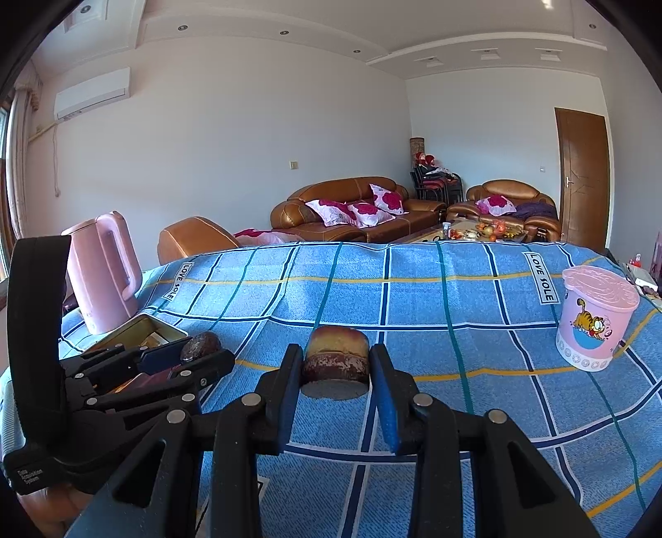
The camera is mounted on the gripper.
- From the camera's viewpoint, is pixel (386, 447) closer in than pixel (466, 91)? Format: JSON
- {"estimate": true}
- From the camera's viewpoint, is pixel (468, 86) closer in than pixel (351, 223)? Format: JSON
- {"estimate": false}
- From the camera's viewpoint, is pixel (354, 78) closer in than pixel (526, 228)? Format: JSON
- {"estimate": false}
- Could you estimate how far pixel (246, 123) is from the camera? (Unit: feet) Format: JSON
- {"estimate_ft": 6.9}
- Please determine how far apart pixel (468, 86) and pixel (526, 228) are. (Unit: feet) Format: JSON
- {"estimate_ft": 8.5}
- how far apart pixel (354, 78) and pixel (351, 223)
(Unit: feet) Format: JSON
- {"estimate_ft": 8.1}
